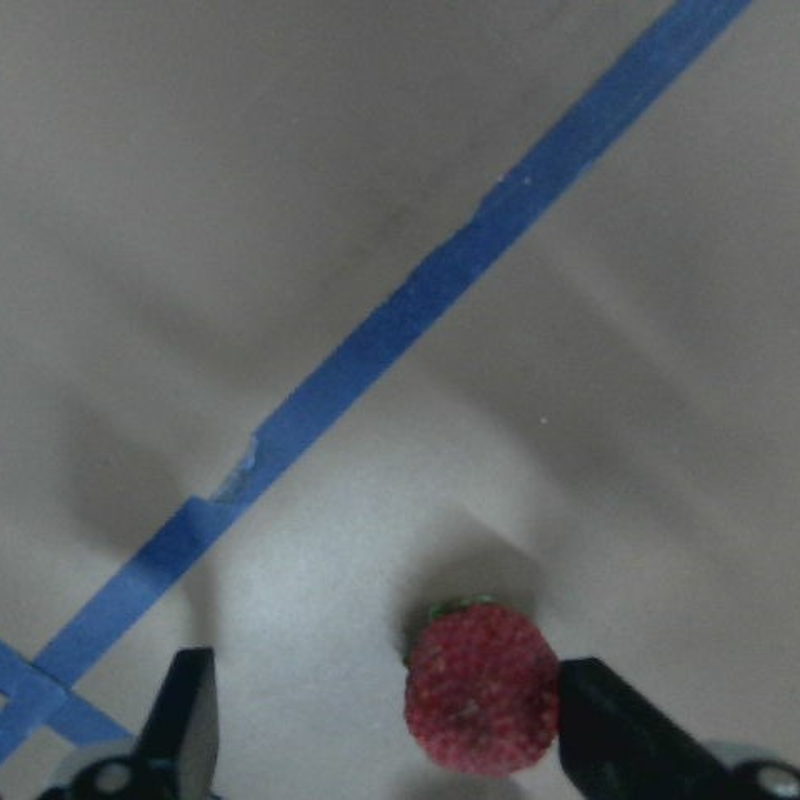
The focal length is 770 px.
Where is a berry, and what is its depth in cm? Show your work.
Pixel: (482, 679)
Endpoints: (407, 688), (555, 688)
Apparent span = 555 − 407 = 148 px
Physical span ≈ 2.7 cm
Distance from the camera = focal length × physical span / apparent span = 770 × 2.7 / 148 = 14.0 cm
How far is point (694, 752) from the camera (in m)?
0.108
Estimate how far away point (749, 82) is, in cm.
13.5
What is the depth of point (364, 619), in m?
0.158
